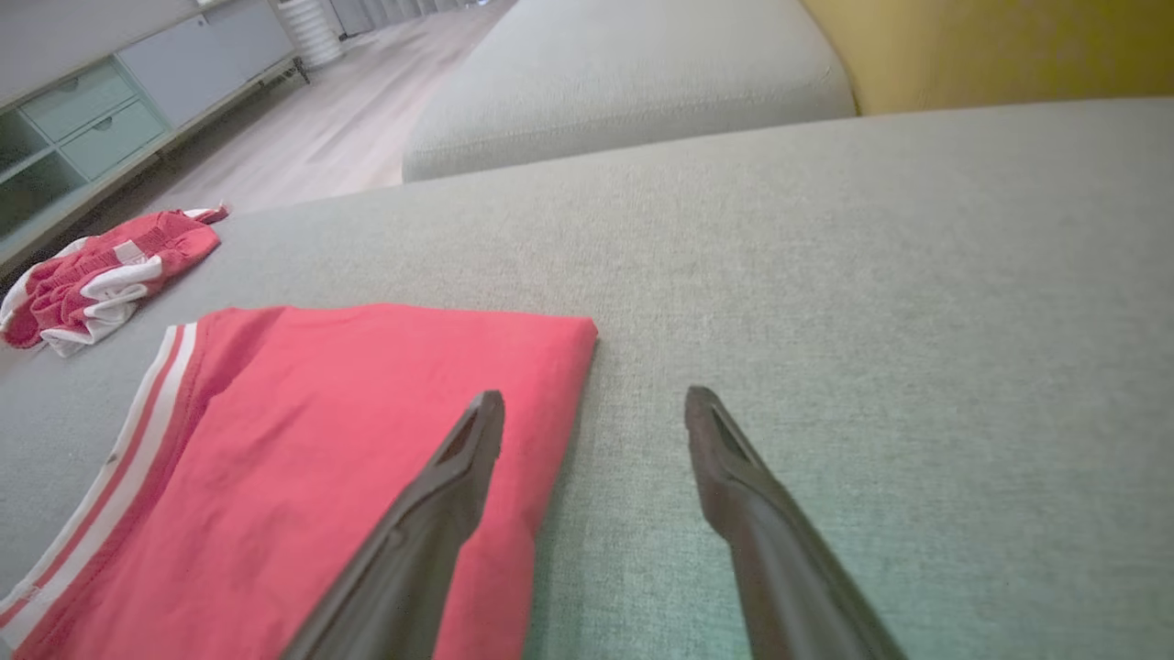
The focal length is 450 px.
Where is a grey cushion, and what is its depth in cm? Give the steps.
Pixel: (597, 74)
Endpoints: (438, 94), (822, 37)
Apparent span = sqrt((822 - 438)**2 + (94 - 37)**2) = 388 px
Actual span ~ 49.6 cm
Depth = focal length * actual span / apparent span = 450 * 49.6 / 388 = 57.5 cm
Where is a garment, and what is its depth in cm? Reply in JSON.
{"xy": [299, 404], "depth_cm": 18.4}
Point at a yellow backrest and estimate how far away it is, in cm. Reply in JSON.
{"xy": [935, 53], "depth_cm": 38.2}
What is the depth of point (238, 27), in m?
2.206
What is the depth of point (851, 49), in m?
0.496
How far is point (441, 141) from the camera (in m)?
0.560
